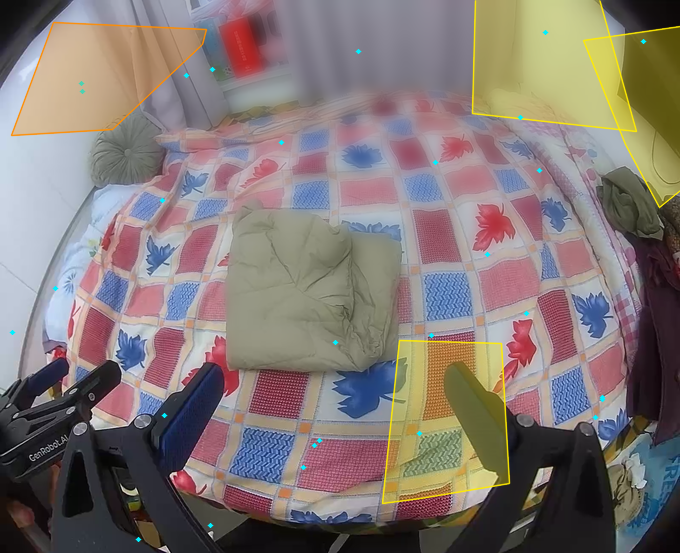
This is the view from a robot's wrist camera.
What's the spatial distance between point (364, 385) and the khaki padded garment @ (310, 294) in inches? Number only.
7.0
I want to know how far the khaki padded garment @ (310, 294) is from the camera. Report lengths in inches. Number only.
16.0
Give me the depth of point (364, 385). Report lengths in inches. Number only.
16.6
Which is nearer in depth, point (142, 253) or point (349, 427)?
point (349, 427)
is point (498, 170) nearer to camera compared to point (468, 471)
No
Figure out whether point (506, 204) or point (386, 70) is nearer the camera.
point (506, 204)
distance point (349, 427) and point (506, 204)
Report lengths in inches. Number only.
24.6
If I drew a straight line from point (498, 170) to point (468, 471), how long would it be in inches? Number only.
29.8
